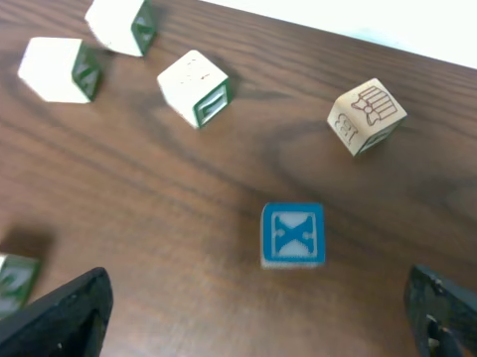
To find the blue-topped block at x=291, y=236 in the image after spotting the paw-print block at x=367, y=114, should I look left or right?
Left
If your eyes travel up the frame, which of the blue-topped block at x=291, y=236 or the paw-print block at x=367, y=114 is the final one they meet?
The paw-print block
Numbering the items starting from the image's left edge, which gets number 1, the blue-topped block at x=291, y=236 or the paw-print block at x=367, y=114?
The blue-topped block
